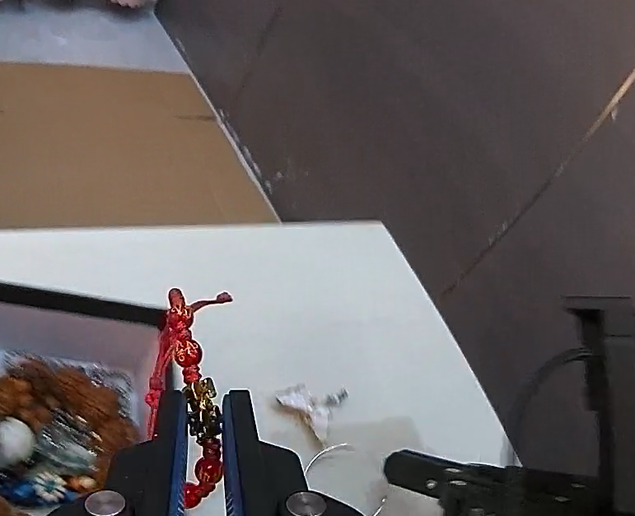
1. I need the actual distance from the surface at (x=618, y=173) to the spot @ (x=526, y=30), not the on-screen one.
25.0 cm
2. What's the spatial distance between the surface at (x=303, y=208) and the surface at (x=305, y=220)?
2.7 cm
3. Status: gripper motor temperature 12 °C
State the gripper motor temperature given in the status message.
The gripper motor temperature is 12 °C.
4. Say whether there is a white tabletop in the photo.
Yes, there is.
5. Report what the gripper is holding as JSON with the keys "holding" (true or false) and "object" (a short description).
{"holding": true, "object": "red beaded bracelet with gold-colored parts"}
6. Estimate how far the surface at (x=511, y=360) lies from the open black box @ (x=49, y=298) in the physical scene.
69.3 cm
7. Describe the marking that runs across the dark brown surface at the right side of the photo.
A thin diagonal seam runs across it, looking lighter and tan toward the upper right.
